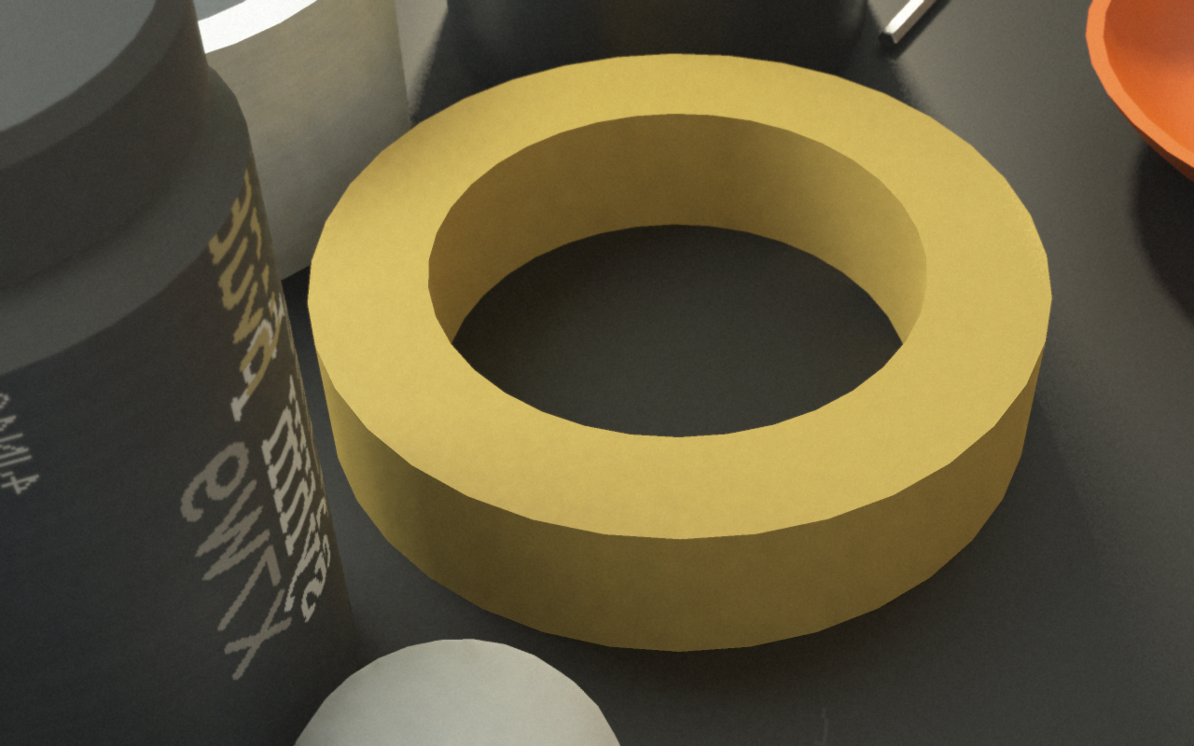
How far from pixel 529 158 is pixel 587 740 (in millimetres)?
124

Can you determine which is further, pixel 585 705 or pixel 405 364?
pixel 405 364

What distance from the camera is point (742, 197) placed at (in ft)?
0.955

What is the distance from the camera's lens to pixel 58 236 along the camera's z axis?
14.3 centimetres

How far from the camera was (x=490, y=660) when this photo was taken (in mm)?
184

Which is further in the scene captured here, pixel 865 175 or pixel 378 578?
pixel 865 175

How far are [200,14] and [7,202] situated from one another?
214mm

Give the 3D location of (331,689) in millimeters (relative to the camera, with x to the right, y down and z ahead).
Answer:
(-34, 40, 210)

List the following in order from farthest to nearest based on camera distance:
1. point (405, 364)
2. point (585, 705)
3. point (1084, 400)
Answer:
point (1084, 400), point (405, 364), point (585, 705)

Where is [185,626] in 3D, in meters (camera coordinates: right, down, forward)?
(-0.044, 0.027, 0.177)

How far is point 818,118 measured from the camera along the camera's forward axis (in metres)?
0.279

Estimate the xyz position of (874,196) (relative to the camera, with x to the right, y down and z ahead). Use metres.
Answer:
(0.045, -0.029, 0.270)

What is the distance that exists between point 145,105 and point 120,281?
0.053ft

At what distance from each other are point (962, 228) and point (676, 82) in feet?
0.196

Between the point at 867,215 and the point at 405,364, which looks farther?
the point at 867,215

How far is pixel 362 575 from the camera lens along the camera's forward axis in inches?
9.53

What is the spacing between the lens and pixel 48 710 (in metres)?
0.175

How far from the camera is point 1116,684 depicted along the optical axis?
8.83 inches

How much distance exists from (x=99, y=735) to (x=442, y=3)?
8.34 inches

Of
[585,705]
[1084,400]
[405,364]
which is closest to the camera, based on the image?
[585,705]

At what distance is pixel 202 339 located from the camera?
0.160 m

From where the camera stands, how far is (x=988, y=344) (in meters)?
0.238

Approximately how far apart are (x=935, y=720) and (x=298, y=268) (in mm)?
137
